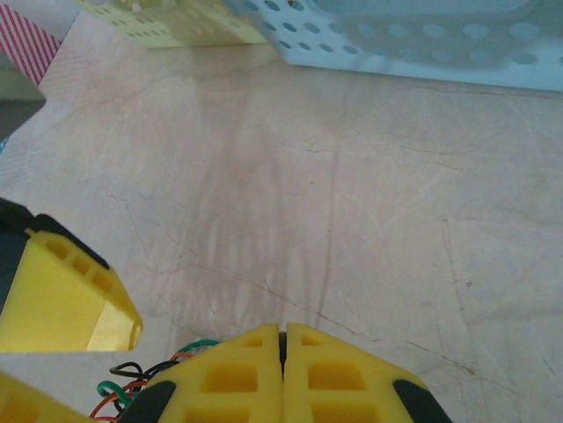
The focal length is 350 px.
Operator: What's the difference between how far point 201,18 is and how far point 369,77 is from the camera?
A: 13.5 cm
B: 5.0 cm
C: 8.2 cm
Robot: B
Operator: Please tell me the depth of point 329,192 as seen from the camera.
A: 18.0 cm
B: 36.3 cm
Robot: A
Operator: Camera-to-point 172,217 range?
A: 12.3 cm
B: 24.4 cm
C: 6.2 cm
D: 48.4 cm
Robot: B
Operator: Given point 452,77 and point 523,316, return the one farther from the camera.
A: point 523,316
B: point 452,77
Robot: B
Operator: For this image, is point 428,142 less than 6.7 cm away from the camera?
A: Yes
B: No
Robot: B
